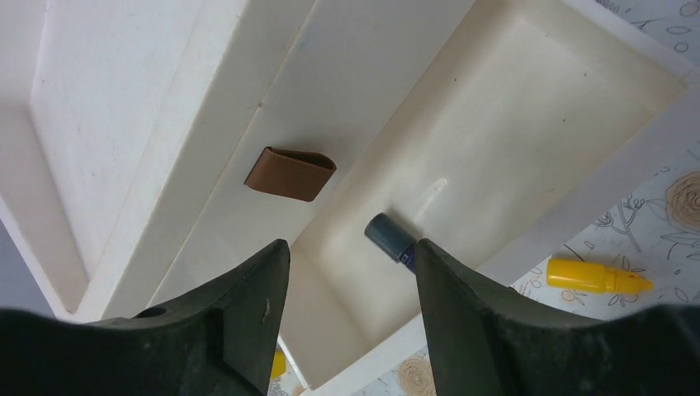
[request] Someone sees this photo reflected in a mirror. Which half, left or right, should they look at to find the part of the open drawer at [528, 107]?
[reply] left
[request] Would taping a card over the left half of the image leave the open drawer at [528, 107] mostly uncovered?
[reply] yes
